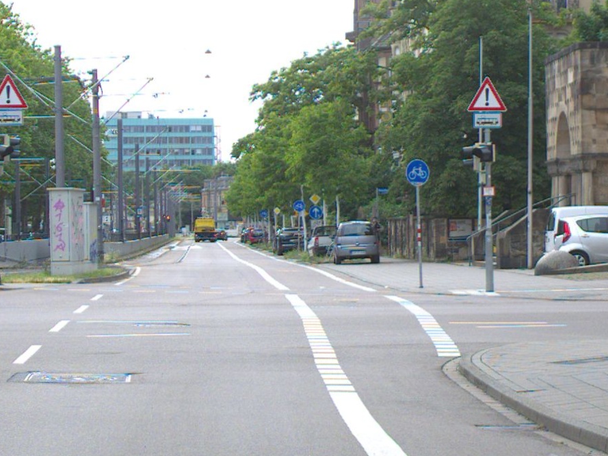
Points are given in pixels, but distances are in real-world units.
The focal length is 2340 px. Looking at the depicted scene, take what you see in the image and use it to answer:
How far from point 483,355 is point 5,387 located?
6704mm

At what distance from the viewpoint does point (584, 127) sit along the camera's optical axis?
77.1 m

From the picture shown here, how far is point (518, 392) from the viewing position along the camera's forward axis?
20788 mm

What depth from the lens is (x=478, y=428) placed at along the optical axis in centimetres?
1794

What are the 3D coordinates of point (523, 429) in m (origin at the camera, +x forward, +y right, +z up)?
(18.25, 1.71, -1.56)

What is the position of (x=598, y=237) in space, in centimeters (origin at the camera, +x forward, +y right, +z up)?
(6431, 805, -26)

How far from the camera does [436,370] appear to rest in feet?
80.0

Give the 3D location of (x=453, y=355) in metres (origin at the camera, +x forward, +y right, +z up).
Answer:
(26.21, 1.67, -1.42)

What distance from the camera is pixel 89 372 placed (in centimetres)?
2327

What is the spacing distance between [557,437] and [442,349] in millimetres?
10052

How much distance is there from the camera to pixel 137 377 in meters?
22.7

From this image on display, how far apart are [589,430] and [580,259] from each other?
45822 mm

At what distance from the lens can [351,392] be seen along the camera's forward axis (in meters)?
21.4

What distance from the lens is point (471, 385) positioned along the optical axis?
22332 mm

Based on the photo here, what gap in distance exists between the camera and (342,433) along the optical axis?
17.2 m
